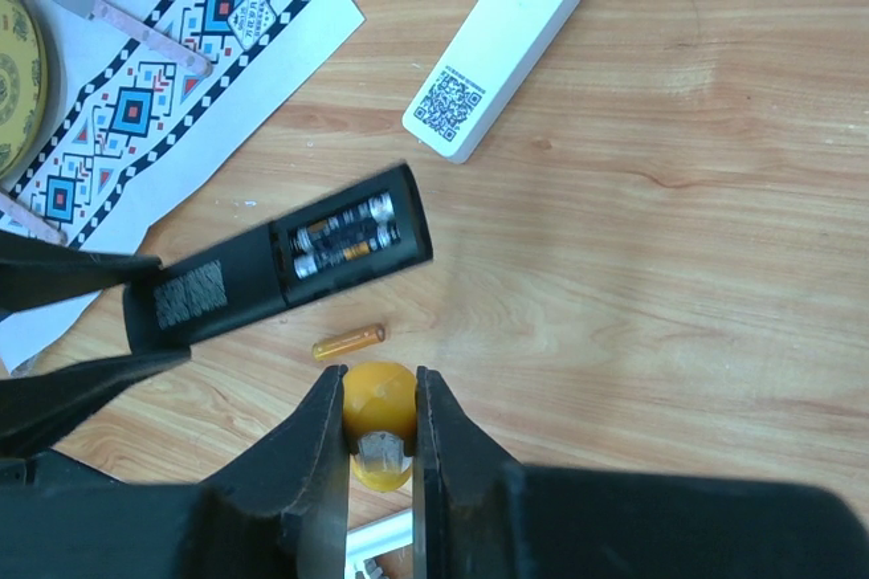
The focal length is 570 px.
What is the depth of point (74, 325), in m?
0.426
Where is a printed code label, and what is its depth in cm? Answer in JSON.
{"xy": [452, 98], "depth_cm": 27.0}
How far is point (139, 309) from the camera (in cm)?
25.6
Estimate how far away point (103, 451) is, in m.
0.416
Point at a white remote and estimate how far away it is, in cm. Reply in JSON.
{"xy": [510, 27], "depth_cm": 25.7}
